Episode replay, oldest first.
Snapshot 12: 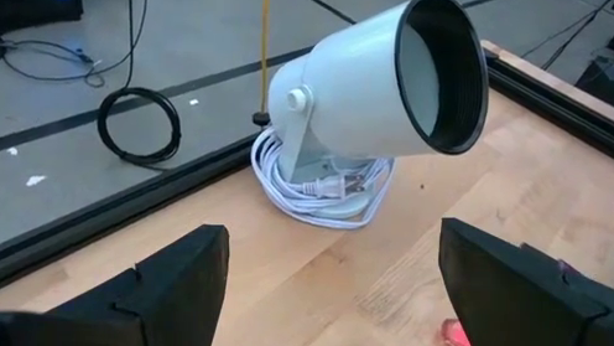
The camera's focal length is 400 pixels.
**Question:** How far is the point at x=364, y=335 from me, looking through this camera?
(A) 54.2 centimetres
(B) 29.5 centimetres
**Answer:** (B)

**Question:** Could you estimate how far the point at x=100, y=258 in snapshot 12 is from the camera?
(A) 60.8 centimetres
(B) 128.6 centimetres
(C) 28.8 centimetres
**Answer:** (C)

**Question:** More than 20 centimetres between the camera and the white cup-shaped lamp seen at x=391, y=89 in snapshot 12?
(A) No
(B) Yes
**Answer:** (B)

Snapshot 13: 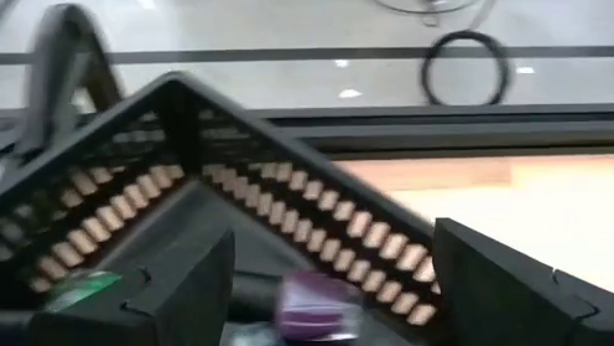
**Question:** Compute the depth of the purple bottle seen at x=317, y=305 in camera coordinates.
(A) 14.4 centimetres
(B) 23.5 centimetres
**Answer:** (A)

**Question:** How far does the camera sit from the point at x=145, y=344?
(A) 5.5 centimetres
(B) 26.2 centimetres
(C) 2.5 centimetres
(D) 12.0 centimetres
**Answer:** (A)

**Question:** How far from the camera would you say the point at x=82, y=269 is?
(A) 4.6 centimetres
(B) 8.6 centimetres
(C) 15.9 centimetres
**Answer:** (C)

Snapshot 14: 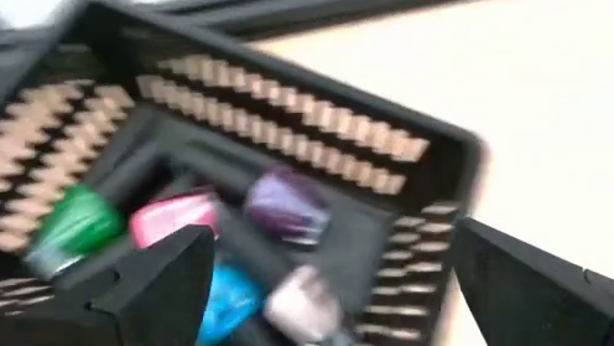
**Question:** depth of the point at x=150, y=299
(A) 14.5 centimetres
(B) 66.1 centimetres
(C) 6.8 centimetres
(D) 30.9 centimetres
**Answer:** (C)

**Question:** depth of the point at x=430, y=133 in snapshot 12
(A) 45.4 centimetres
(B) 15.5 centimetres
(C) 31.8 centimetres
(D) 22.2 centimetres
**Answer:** (C)

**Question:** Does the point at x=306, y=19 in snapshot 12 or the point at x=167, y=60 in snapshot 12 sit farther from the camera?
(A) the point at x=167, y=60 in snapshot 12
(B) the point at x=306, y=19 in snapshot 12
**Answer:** (B)

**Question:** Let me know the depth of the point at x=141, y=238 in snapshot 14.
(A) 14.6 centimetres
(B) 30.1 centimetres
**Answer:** (A)

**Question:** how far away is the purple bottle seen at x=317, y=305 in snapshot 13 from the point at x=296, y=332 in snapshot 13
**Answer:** 1.2 centimetres

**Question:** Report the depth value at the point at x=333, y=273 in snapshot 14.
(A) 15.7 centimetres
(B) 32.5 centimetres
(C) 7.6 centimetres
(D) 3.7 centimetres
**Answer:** (A)

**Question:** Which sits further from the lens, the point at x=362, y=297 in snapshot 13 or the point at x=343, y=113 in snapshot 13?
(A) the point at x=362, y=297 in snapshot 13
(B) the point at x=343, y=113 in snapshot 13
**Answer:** (B)

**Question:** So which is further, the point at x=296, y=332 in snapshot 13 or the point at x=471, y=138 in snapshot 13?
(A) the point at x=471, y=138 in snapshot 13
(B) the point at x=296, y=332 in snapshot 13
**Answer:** (A)

